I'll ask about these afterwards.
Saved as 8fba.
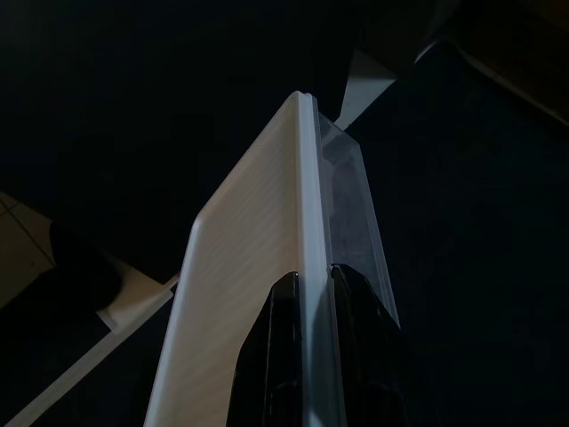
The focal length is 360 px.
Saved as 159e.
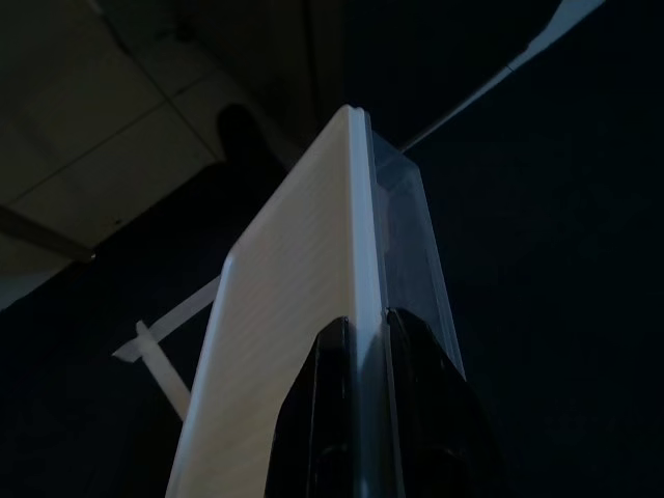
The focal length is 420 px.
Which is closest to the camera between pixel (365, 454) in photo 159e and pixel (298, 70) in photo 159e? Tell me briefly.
Should be pixel (365, 454) in photo 159e.
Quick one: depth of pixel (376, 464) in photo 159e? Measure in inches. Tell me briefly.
3.3 in from the camera.
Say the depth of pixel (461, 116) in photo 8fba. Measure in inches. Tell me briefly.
I'd estimate 33.4 in.
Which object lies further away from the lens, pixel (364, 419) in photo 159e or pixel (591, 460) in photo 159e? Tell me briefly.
Pixel (591, 460) in photo 159e, by depth.
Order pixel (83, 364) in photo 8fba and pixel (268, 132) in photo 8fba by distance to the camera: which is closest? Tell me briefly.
The closer one is pixel (268, 132) in photo 8fba.
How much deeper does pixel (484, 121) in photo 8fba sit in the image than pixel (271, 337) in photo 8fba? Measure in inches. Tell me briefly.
Estimated 30.0 in.
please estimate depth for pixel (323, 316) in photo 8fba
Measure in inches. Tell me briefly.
Estimated at 3.8 in.
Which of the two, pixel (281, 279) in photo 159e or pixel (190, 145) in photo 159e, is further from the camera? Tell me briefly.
I'd go with pixel (190, 145) in photo 159e.
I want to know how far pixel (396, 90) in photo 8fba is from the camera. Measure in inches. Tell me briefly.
Pixel (396, 90) in photo 8fba sits about 34.5 in away.
